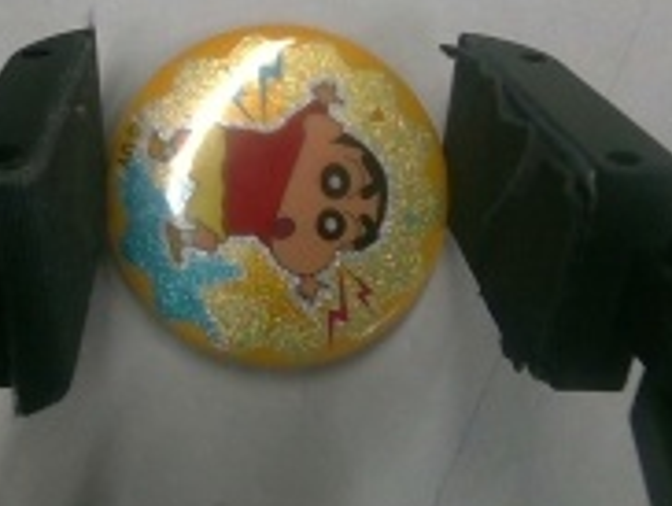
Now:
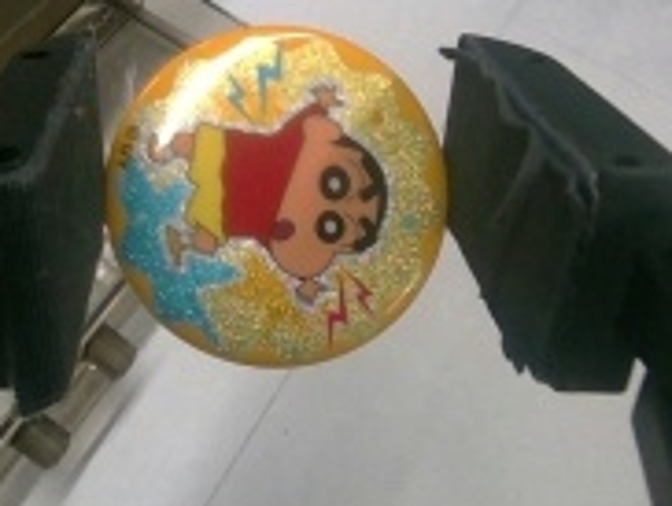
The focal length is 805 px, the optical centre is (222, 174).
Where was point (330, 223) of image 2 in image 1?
moved
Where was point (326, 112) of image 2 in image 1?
moved
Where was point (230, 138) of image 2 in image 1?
moved
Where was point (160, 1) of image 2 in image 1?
out of view
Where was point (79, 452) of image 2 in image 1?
out of view
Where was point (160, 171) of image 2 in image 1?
moved
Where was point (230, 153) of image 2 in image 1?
moved
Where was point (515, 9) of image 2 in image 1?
out of view
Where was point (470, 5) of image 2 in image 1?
out of view
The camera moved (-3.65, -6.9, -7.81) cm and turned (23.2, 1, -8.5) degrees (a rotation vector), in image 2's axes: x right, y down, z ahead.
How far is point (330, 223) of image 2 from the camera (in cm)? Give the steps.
Match in image 1: it moved, so can't triangulate
Estimated depth ≈ 9.2 cm
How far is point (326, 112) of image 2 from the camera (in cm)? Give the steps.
Match in image 1: it moved, so can't triangulate
Estimated depth ≈ 9.4 cm
